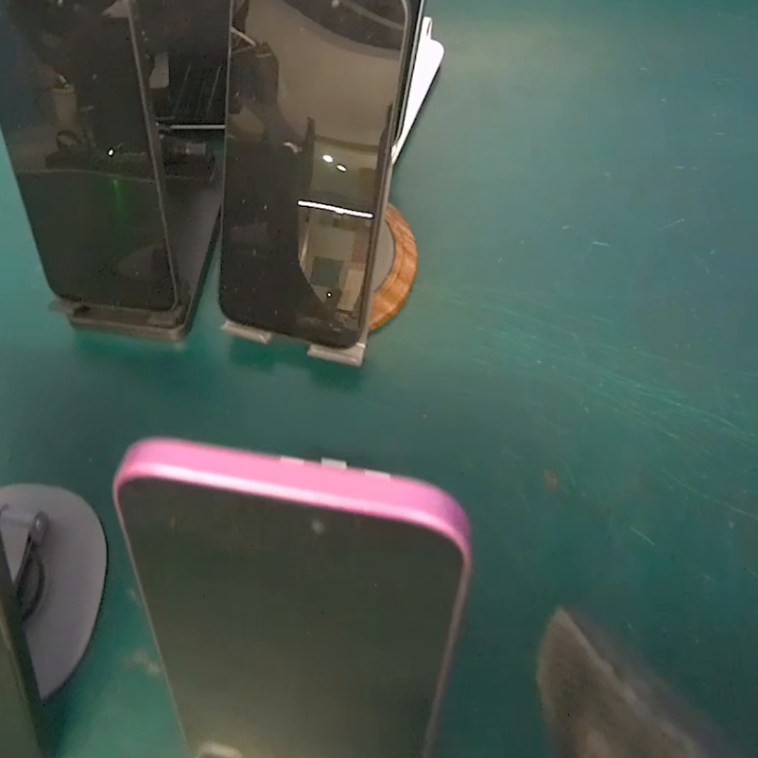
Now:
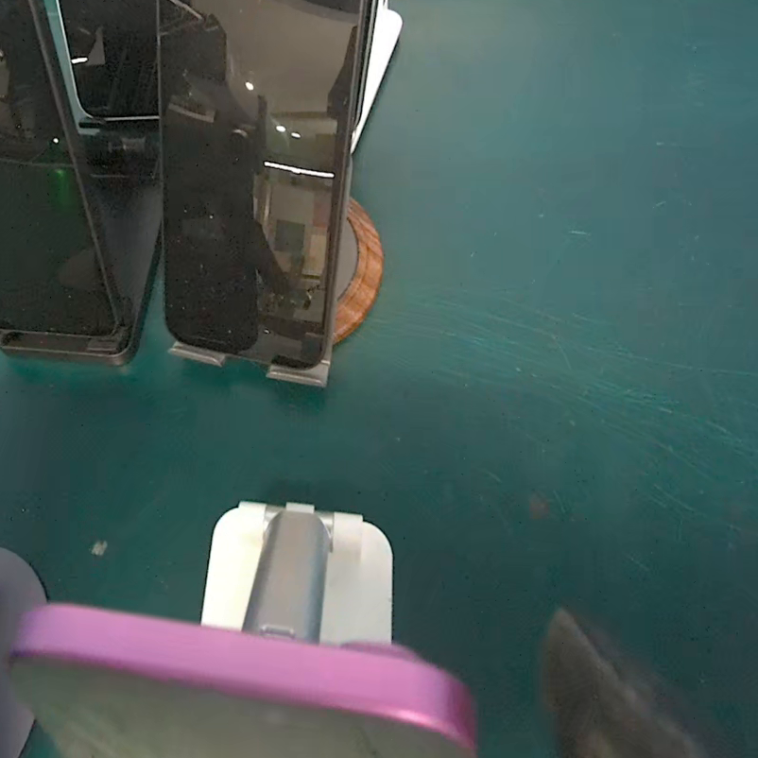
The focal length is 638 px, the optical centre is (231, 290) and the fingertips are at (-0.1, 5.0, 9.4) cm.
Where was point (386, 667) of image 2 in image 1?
[410, 489]
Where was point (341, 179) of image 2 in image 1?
[381, 185]
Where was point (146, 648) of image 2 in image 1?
[222, 470]
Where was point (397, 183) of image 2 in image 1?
[434, 193]
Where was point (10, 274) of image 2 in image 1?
[86, 252]
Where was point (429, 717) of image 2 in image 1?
[439, 521]
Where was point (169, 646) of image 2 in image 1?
[239, 469]
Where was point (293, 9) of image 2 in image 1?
[336, 43]
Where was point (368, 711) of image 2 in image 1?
[392, 514]
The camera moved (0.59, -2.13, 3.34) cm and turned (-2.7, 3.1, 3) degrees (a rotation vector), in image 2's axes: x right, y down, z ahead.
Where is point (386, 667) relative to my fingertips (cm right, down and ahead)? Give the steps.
Match in image 1: (410, 489)
Lens distortion: small
Corrected for the turn = (410, 489) rotated by (2.7, -3.1, -3) degrees = (380, 446)
Disparity in y = 446 - 667 = -221 px
Pixels from centre = 446 - 290 = 156 px
Depth = (focal length * move down - pixels from centre * move ahead) / disparity = (638 * (-2.13) - 156 * 3.34) / (-221) = (-1358.94 - 521.04) / (-221) = -1879.98 / (-221) = 8.5 cm
Right of the camera ~ 2.1 cm
Down from the camera ~ 4.7 cm
Offset = (right, down, depth) - fingertips = (2.1, 4.7, 8.5) - (-0.1, 5.0, 9.4) = (2.2, -0.3, -0.9) cm
Is that point where the fingertips would close? maybe
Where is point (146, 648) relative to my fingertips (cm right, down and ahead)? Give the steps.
Match in image 1: (222, 470)
Lens distortion: small
Corrected for the turn = (222, 470) rotated by (2.7, -3.1, -3) degrees = (196, 439)
Disparity in y = 439 - 648 = -209 px
Pixels from centre = 439 - 290 = 149 px
Depth = (focal length * move down - pixels from centre * move ahead) / disparity = (638 * (-2.13) - 149 * 3.34) / (-209) = (-1358.94 - 497.66) / (-209) = -1856.6 / (-209) = 8.9 cm
Right of the camera ~ -1.2 cm
Down from the camera ~ 4.7 cm
Offset = (right, down, depth) - fingertips = (-1.2, 4.7, 8.9) - (-0.1, 5.0, 9.4) = (-1.1, -0.3, -0.5) cm
Is that point where the fingertips would close? yes
